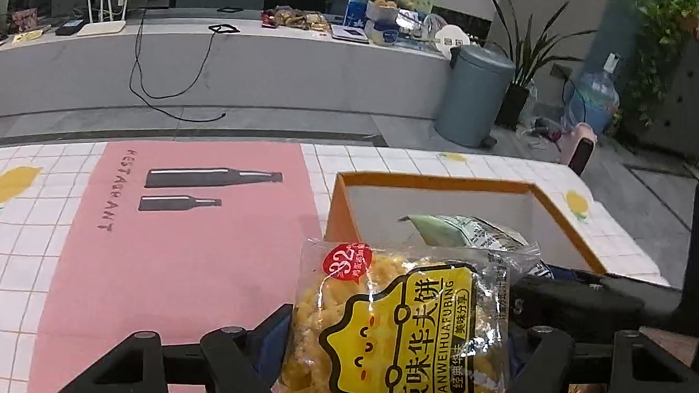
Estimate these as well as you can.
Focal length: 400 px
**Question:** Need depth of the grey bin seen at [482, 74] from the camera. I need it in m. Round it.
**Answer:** It's 1.43 m away.

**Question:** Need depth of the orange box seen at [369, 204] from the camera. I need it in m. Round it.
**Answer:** It's 0.34 m away.

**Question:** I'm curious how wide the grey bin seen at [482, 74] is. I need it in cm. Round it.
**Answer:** I'd estimate 23 cm.

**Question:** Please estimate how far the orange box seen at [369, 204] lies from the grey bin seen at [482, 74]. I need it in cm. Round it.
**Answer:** Approximately 128 cm.

